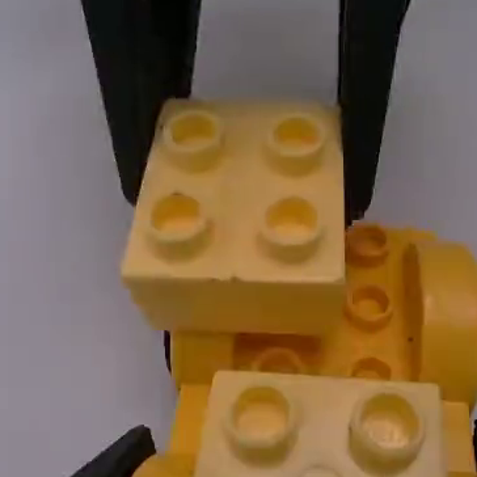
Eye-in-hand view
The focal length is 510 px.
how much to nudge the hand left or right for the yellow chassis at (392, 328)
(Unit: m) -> right by 0.014m
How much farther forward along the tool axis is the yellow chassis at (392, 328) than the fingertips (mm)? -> about 11mm
